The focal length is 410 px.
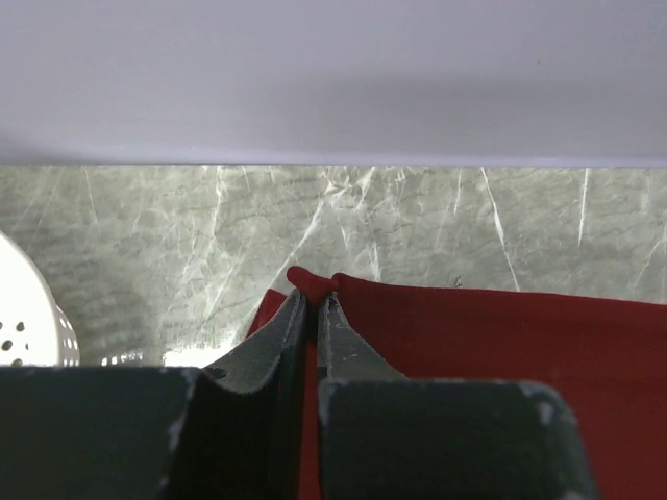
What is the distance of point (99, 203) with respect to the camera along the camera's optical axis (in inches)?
10.16

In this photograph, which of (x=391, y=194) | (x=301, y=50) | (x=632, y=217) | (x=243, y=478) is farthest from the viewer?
(x=632, y=217)

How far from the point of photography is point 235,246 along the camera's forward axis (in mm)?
266

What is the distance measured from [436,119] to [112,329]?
0.237 metres

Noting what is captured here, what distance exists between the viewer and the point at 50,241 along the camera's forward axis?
24.8 centimetres

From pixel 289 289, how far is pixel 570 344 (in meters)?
0.184

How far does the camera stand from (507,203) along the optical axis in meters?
0.305

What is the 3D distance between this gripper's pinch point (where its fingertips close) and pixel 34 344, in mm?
112

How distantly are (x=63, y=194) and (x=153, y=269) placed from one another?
7.5 centimetres

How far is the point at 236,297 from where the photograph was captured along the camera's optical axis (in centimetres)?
25.9

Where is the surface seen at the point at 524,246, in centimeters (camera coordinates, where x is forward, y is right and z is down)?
(29.9, 14.2, -0.5)

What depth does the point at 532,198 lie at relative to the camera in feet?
1.015

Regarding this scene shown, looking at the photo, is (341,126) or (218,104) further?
(341,126)

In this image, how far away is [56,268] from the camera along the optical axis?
0.246 metres

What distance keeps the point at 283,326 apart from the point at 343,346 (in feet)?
0.064

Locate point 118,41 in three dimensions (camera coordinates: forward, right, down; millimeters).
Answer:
(178, -94, -94)

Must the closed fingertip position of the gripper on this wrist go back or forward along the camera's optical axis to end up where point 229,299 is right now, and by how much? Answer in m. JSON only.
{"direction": "forward", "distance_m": 0.109}

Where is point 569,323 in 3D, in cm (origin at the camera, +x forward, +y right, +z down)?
(26.0, 15.2, 4.5)

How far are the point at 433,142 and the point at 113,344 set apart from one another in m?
0.244

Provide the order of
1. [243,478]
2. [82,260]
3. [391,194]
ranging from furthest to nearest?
[391,194] → [82,260] → [243,478]

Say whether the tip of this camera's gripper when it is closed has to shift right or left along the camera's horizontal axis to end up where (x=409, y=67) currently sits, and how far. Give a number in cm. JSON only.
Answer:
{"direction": "right", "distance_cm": 4.5}

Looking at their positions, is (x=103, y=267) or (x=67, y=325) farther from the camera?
(x=103, y=267)

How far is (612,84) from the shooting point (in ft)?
0.755

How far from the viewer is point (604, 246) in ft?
1.019

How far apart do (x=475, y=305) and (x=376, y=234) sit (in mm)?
81

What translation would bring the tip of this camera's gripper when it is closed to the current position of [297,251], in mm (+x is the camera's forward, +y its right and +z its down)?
(122, -17, -18)

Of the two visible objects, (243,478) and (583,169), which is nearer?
(243,478)
